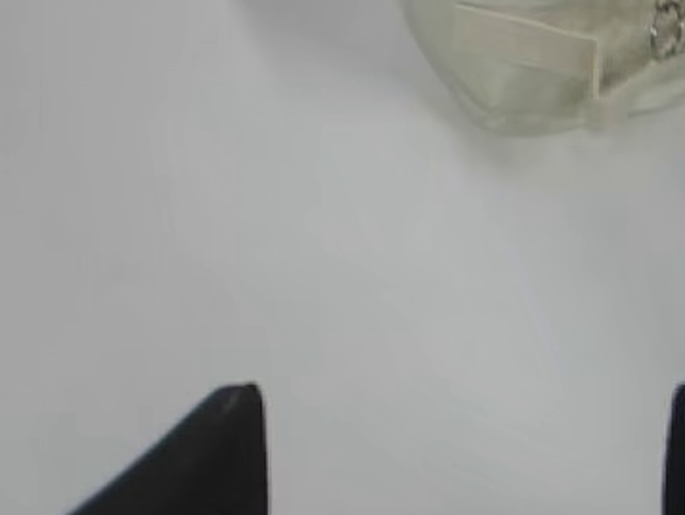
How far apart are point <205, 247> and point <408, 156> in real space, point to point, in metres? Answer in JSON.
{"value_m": 0.12}
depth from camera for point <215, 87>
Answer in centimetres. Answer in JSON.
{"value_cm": 54}
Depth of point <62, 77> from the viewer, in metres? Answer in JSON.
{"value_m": 0.55}
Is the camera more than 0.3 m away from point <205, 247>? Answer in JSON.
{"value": true}
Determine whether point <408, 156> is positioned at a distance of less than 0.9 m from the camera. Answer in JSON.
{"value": true}
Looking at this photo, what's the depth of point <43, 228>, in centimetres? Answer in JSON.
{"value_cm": 49}
